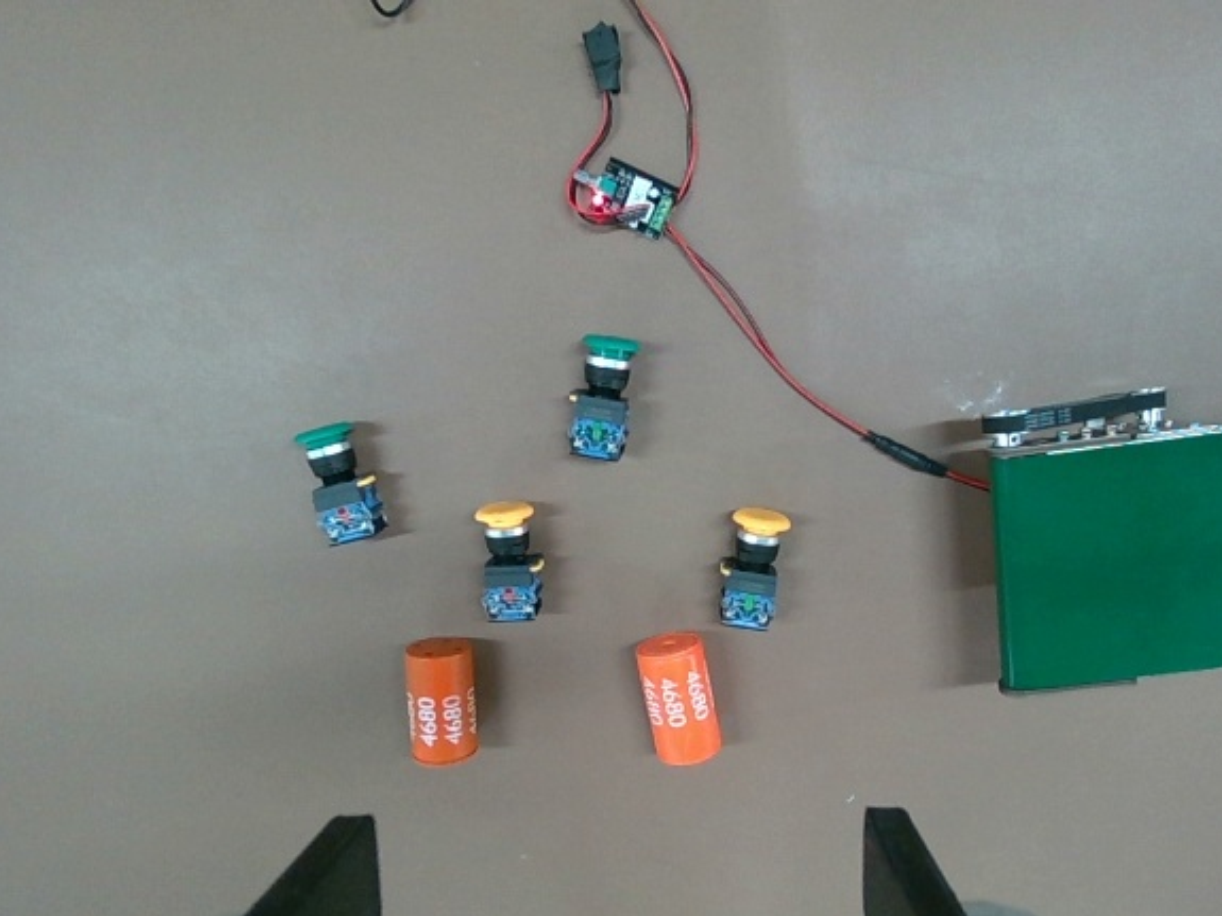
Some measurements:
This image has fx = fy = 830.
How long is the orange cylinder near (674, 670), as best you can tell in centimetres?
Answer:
8.9 cm
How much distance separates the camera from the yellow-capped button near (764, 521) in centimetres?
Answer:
54.1 cm
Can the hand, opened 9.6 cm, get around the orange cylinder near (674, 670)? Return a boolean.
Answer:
true
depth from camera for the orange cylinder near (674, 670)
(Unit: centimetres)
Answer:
54.6 cm
